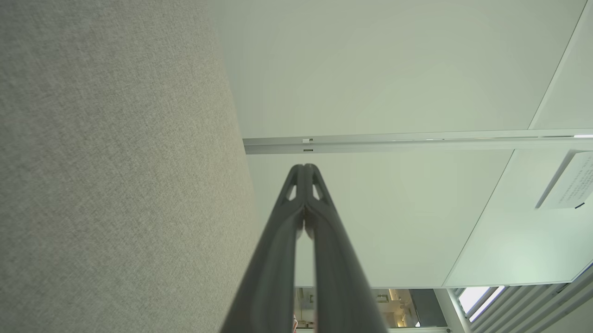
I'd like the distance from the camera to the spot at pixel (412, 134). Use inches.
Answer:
Looks like 30.4 inches.
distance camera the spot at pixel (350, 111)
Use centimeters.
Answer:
The depth is 73.8 centimeters.
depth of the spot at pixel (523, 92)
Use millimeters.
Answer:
It's about 683 millimeters away.
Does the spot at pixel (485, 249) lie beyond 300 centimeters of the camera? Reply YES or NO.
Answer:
NO
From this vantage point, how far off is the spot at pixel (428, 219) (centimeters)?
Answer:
100.2 centimeters.
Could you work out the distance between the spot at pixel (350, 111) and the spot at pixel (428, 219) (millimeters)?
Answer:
Estimated: 658 millimeters.
